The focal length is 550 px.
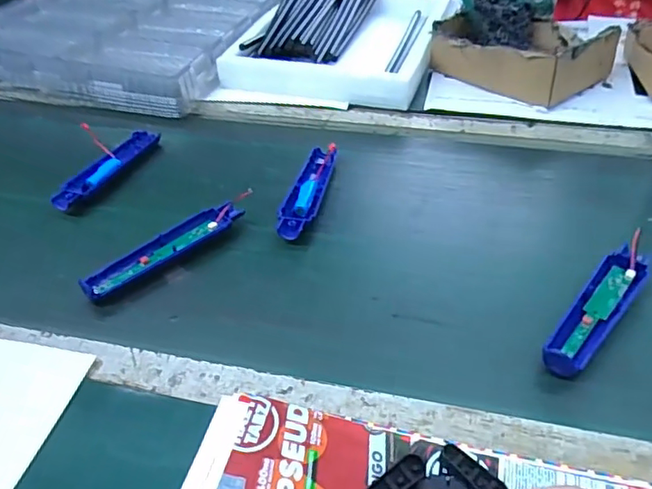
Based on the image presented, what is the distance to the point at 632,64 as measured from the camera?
32.19 inches

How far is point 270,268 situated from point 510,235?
0.815 feet

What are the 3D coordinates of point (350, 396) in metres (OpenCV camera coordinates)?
(0.019, 0.117, 0.425)

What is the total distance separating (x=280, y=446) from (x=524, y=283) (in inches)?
10.97

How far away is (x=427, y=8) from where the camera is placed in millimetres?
972

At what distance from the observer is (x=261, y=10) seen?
949mm

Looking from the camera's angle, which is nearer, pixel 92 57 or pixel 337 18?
pixel 92 57

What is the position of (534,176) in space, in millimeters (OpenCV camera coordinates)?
(248, -81, 659)

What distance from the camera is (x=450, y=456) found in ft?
1.207

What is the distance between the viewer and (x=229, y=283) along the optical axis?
1.761 feet

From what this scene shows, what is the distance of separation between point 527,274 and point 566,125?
302mm

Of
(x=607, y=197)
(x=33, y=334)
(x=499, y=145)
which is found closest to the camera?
(x=33, y=334)

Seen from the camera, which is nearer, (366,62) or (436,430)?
(436,430)

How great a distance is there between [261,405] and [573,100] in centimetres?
63.2

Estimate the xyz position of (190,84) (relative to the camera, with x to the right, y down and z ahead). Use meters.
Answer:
(-0.190, -0.226, 0.779)

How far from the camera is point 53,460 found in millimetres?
389

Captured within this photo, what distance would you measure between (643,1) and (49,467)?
1.212 metres

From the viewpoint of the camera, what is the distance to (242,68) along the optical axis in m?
0.832

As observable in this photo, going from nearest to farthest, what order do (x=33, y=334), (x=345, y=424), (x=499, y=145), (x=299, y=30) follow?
(x=345, y=424), (x=33, y=334), (x=499, y=145), (x=299, y=30)

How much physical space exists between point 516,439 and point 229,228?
1.103 feet

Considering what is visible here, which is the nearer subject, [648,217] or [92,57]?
[648,217]

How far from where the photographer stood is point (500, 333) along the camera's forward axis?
0.481 m

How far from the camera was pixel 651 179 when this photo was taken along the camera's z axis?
0.663 metres
